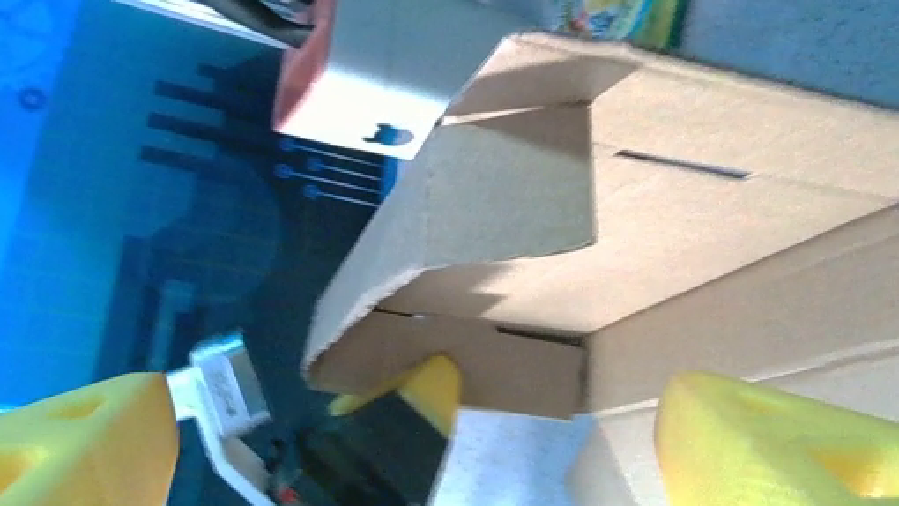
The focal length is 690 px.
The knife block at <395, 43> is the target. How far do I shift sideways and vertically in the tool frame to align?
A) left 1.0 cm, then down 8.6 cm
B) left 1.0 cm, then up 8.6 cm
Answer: A)
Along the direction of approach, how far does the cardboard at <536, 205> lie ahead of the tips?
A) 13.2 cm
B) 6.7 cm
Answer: B)
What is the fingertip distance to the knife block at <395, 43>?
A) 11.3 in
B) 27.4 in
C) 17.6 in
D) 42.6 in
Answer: C)
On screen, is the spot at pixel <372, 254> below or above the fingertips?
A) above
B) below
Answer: A)
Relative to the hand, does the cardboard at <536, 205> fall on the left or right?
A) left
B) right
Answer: B)
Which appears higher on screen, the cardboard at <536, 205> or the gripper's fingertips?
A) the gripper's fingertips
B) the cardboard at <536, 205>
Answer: B)
